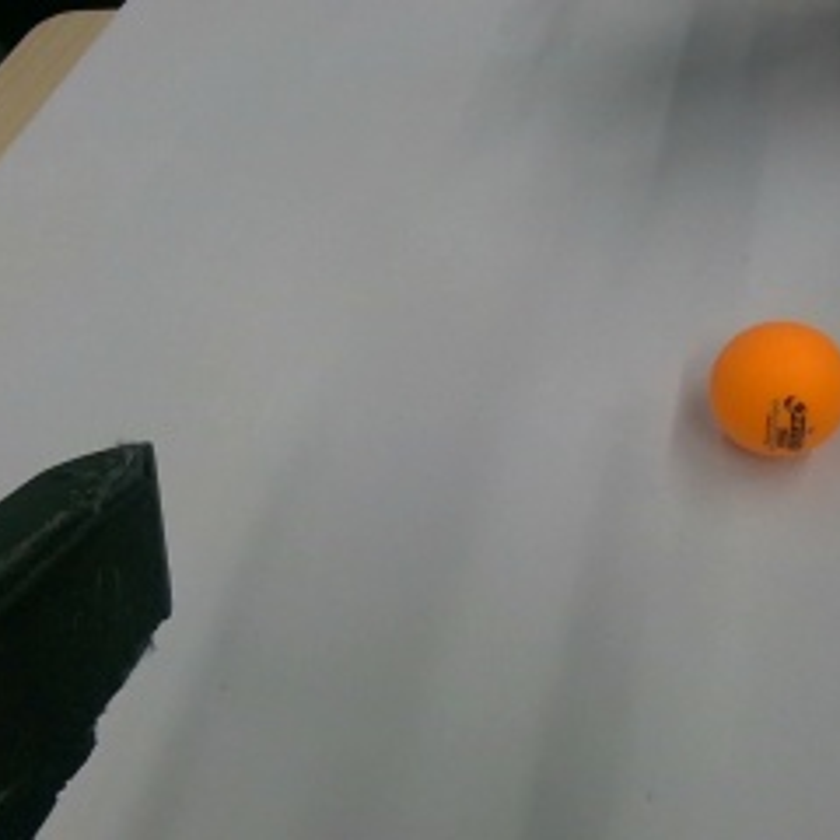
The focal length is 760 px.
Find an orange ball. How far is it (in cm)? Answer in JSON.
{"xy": [782, 372], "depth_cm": 21.1}
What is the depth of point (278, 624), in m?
0.24
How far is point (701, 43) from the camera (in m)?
0.35
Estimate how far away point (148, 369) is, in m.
0.30
